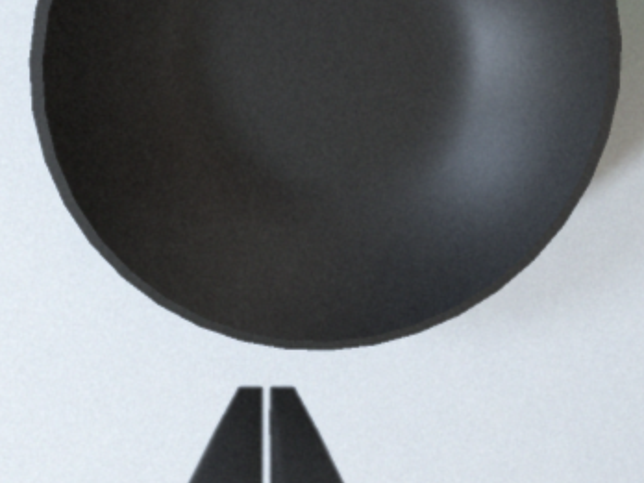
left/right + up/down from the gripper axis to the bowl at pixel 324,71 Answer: Right: 1.6 cm; up: 3.6 cm
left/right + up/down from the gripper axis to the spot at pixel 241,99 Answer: Left: 0.7 cm; up: 2.8 cm
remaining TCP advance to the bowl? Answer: 9.7 cm
